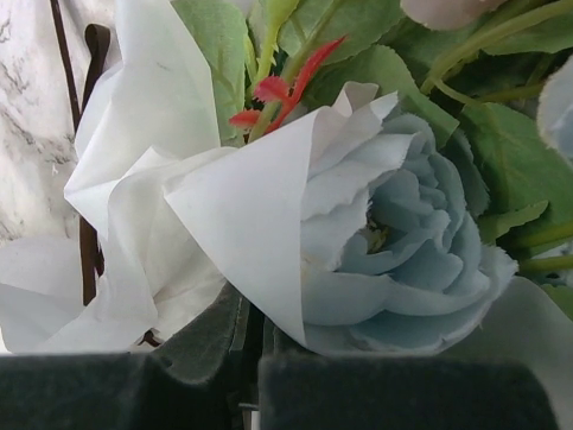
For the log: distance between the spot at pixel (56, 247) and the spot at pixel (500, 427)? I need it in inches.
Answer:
9 inches
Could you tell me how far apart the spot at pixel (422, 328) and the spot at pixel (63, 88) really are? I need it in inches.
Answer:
8 inches
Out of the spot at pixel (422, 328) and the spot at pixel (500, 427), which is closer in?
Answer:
the spot at pixel (500, 427)
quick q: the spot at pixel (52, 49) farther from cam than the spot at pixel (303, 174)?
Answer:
yes
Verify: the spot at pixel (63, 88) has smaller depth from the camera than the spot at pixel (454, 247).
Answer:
no
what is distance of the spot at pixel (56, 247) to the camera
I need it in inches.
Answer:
9 inches
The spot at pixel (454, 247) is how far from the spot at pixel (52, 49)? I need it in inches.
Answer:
8 inches
